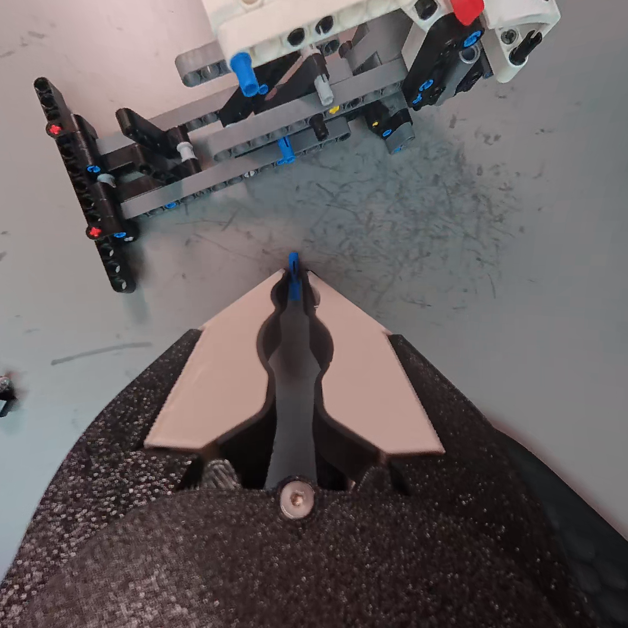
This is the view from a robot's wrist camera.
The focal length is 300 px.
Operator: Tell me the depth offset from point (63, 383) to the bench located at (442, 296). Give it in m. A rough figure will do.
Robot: 0.03
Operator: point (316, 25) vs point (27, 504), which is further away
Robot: point (27, 504)
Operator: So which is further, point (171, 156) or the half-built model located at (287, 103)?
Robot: point (171, 156)
